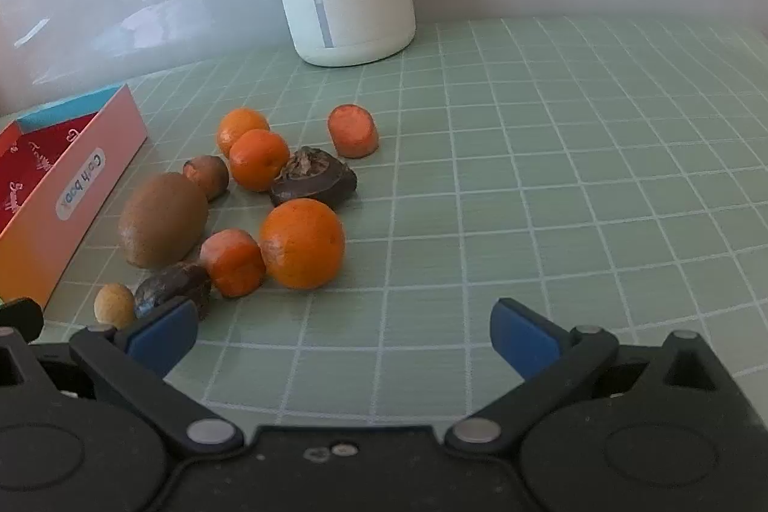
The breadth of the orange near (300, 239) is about 3.8 cm.
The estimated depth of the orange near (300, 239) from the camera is 19.3 cm.
